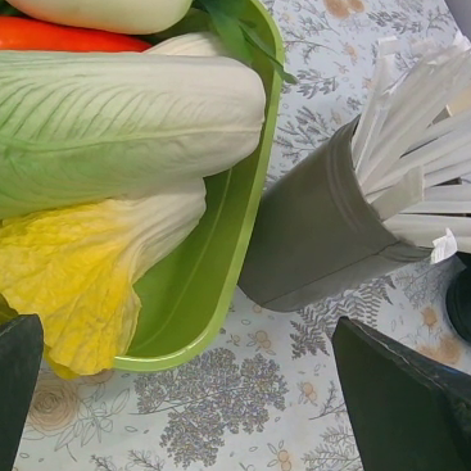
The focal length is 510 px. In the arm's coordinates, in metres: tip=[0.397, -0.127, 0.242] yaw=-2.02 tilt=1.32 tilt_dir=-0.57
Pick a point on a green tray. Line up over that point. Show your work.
Green tray: pixel (186, 291)
Going straight down, the gripper lands at: (45, 415)
Gap right in the image ~ 0.084 m
Gap up in the image ~ 0.089 m
Image right, in the arm's axes = (cos(yaw), sin(yaw)) = (cos(-2.02), sin(-2.02)) = (-0.434, -0.901)
Image up, in the arm's axes = (-sin(yaw), cos(yaw)) = (0.901, -0.434)
Move = gap right * image right + gap up * image up = 0.084 * (-0.434, -0.901) + 0.089 * (0.901, -0.434) = (0.044, -0.114) m
New position = tip + move = (0.397, -0.127) + (0.044, -0.114) = (0.441, -0.241) m
Length of the move = sqrt(0.044**2 + (-0.114)**2) = 0.122 m
Lined up before moving (within 0.02 m)? 0.122 >= 0.02, so no
